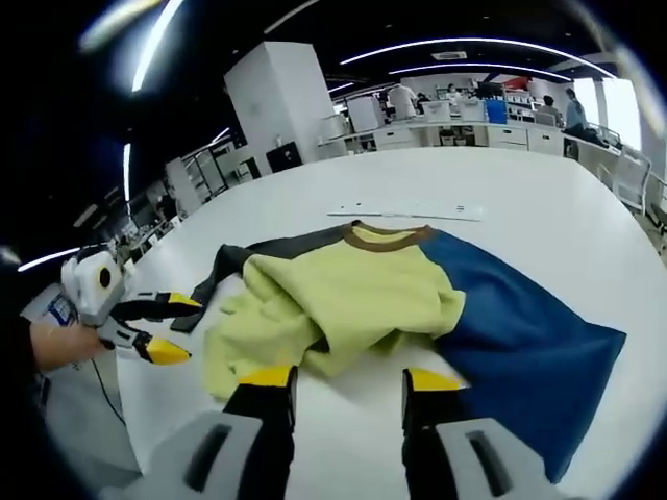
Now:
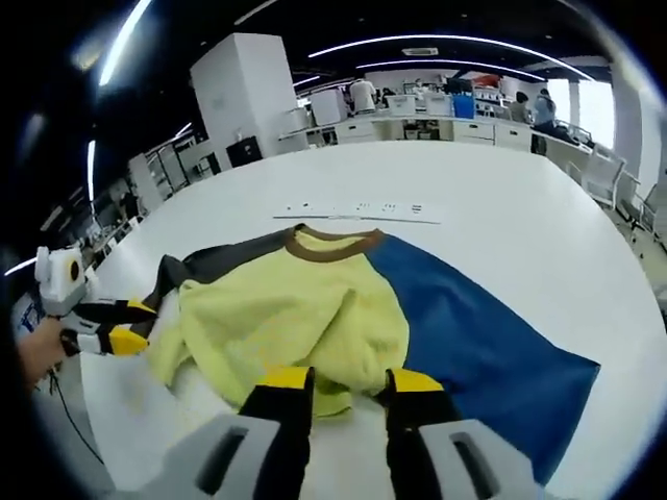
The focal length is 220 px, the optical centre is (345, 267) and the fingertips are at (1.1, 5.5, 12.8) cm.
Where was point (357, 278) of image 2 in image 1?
[413, 265]
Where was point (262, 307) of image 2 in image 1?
[325, 290]
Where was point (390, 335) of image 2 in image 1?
[446, 308]
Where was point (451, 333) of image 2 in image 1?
[498, 310]
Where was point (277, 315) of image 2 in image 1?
[340, 296]
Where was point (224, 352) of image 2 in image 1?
[287, 330]
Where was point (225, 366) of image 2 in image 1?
[287, 342]
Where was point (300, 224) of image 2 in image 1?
[356, 220]
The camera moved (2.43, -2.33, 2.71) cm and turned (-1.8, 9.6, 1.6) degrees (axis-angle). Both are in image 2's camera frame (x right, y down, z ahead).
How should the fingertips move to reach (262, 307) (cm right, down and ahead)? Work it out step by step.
In image 1: (325, 290)
Lens distortion: too large to triangulate
Estimated depth ≈ 15.5 cm
Right of the camera ≈ -6.3 cm
Down from the camera ≈ 3.1 cm
From the fingertips = (right, down, depth) - fingertips = (-6.3, 3.1, 15.5) - (1.1, 5.5, 12.8) = (-7.4, -2.4, 2.7) cm
Would closing now pinch that exact spot? no
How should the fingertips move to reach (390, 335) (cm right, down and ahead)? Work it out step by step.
In image 1: (446, 308)
Lens distortion: small
Without the rotation = (446, 308) rotated by (1.8, -9.6, -1.6) degrees = (405, 297)
Shift in y = 297 - 335 = -38 px
Pixels from centre = 297 - 267 = 30 px
Depth = (focal length × move down - pixels from centre × move ahead) / shift = (220 × (-2.33) - 30 × 2.71) / (-38) = (-512.6 - 81.3) / (-38) = -593.9 / (-38) = 15.6 cm
Right of the camera ≈ 3.3 cm
Down from the camera ≈ 5.1 cm
From the fingertips = (right, down, depth) - fingertips = (3.3, 5.1, 15.6) - (1.1, 5.5, 12.8) = (2.2, -0.4, 2.8) cm
Would closing now pinch that exact spot? no
